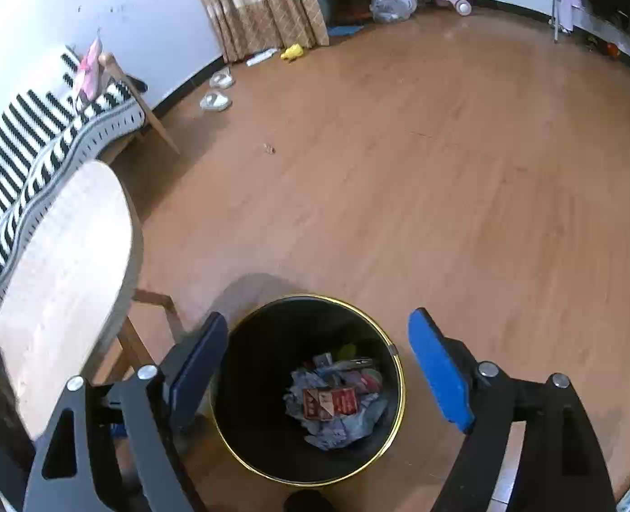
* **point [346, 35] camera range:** 1381 millimetres
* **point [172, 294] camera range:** 748 millimetres
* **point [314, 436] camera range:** 420 millimetres
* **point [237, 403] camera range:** 352 millimetres
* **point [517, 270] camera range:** 502 millimetres
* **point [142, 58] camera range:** 1209 millimetres
